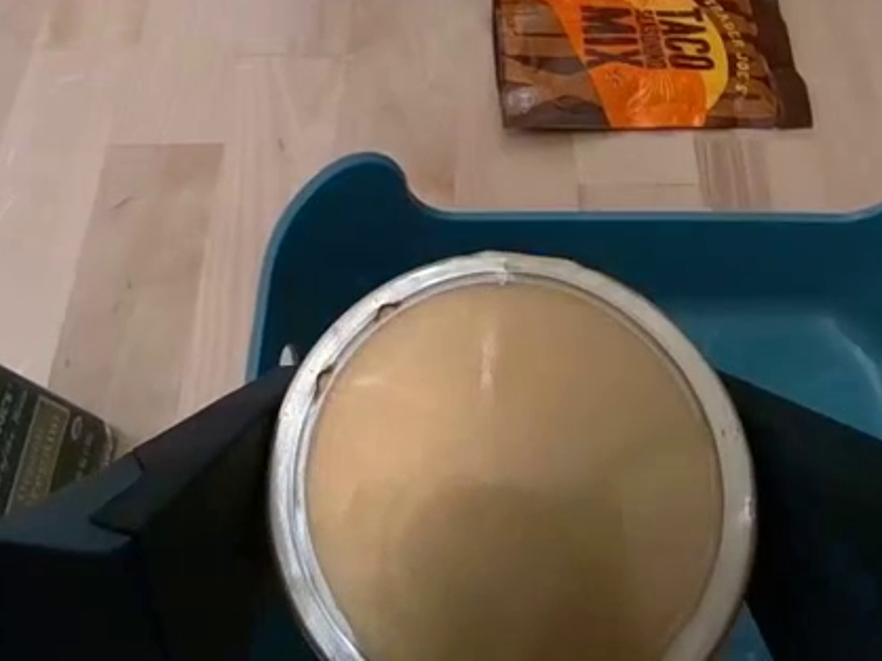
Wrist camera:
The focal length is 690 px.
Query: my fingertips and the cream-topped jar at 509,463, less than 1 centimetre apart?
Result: nope
